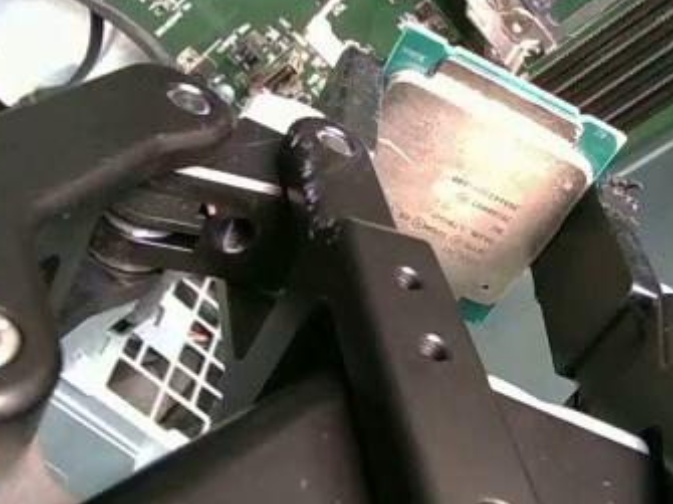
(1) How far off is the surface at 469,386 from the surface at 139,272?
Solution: 5.3 cm
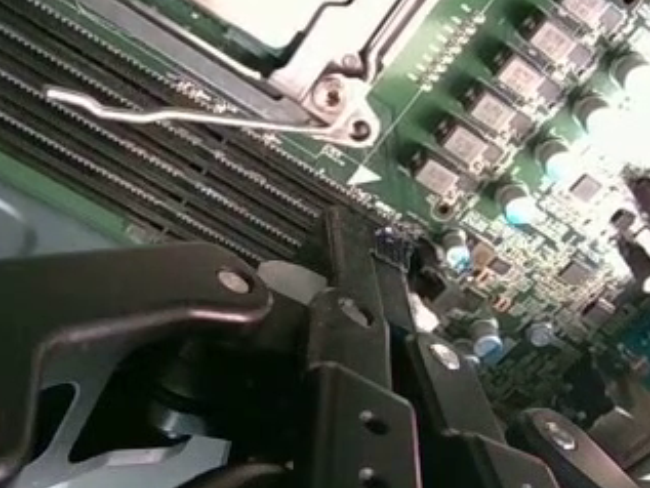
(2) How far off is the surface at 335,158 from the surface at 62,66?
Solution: 7.0 cm
